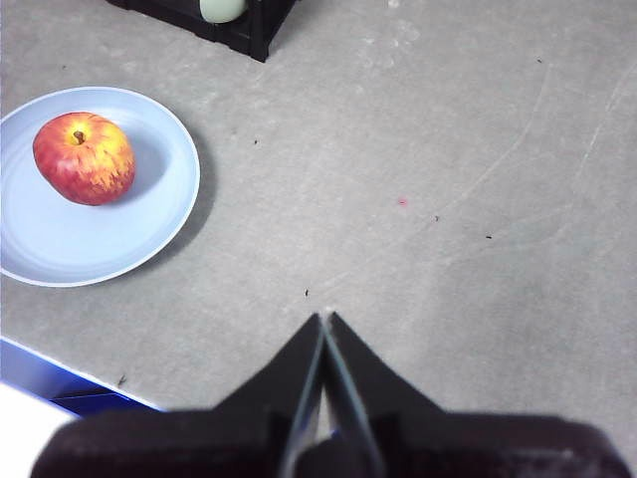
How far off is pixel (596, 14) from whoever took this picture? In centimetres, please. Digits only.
56.7

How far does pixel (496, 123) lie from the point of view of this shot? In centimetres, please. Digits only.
48.4

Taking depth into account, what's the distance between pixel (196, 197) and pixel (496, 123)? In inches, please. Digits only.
12.7

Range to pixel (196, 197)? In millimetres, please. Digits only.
422

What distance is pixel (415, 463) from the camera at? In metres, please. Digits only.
0.053

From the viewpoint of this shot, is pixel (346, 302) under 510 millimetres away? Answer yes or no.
yes

